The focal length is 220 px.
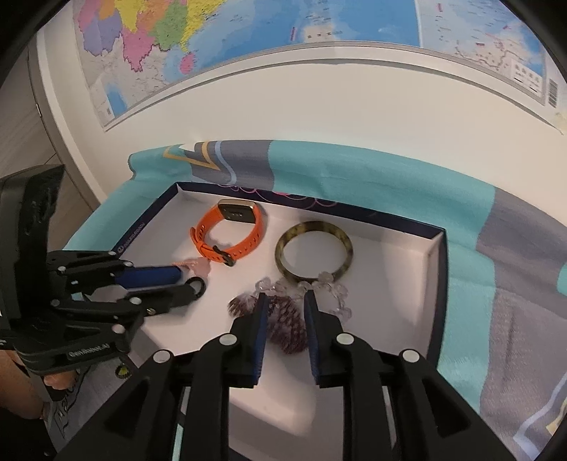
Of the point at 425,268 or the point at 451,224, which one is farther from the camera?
the point at 451,224

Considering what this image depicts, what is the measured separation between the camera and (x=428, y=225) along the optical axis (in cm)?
13.6

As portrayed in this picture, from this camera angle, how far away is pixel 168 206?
24.6 cm

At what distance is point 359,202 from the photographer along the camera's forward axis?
0.219m

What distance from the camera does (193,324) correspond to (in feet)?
0.501

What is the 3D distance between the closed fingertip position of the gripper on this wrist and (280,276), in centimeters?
4.0

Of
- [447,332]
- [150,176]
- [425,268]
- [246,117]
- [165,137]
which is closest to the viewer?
[447,332]

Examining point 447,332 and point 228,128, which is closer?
point 447,332

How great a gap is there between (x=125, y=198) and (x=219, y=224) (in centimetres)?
29.3

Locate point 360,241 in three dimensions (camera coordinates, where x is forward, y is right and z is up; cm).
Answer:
(17.2, 6.3, 0.3)

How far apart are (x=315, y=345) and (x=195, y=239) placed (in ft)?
0.510

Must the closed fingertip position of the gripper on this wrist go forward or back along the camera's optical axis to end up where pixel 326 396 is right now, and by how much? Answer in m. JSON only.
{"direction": "back", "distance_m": 0.023}

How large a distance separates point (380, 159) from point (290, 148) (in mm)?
99

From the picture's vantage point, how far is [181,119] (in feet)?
0.934

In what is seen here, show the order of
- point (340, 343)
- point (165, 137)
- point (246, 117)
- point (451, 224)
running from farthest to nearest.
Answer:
point (165, 137), point (246, 117), point (451, 224), point (340, 343)

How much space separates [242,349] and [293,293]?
8.0cm

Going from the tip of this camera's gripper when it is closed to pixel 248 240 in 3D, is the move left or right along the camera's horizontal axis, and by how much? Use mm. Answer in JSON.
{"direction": "left", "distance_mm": 31}

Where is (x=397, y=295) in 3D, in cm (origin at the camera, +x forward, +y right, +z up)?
(13.9, 8.1, -3.6)

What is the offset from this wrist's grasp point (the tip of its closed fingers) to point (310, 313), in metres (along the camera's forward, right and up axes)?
(-0.033, 0.011, 0.005)

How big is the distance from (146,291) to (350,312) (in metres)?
0.141

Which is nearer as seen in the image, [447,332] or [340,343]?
[340,343]

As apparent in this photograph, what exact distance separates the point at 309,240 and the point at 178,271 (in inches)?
4.54

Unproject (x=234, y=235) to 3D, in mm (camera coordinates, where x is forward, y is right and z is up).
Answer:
(205, -48, 10)

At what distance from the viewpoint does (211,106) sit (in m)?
0.244

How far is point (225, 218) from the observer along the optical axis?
219 mm

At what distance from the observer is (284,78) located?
177 mm

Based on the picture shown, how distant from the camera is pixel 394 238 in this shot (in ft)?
0.520
